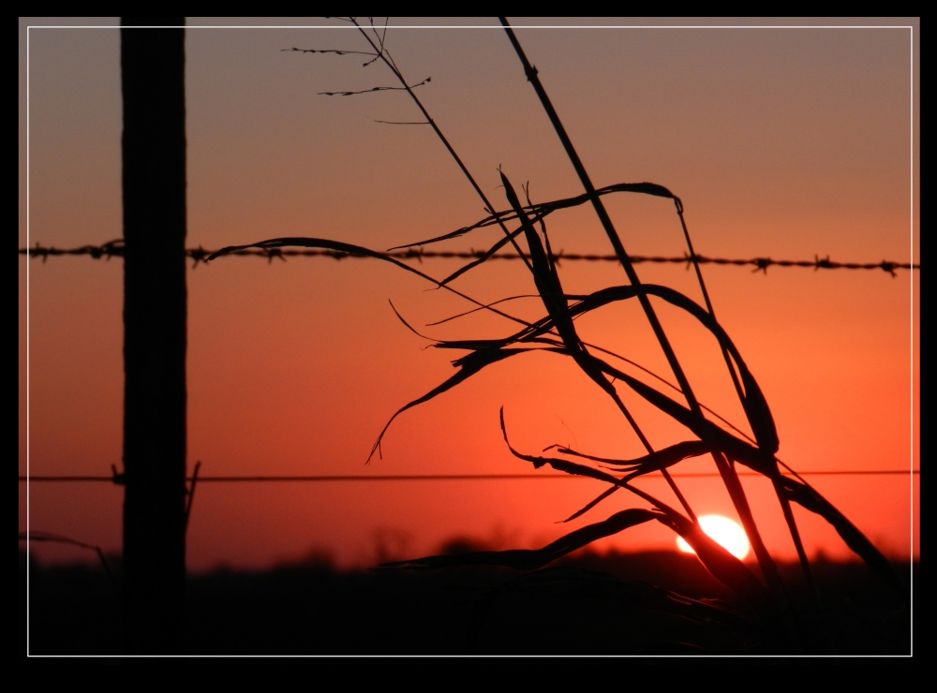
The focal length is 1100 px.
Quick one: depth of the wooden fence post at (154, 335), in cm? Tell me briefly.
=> In camera coordinates, the wooden fence post at (154, 335) has a depth of 152 centimetres.
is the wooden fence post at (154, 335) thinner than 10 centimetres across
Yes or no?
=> Yes
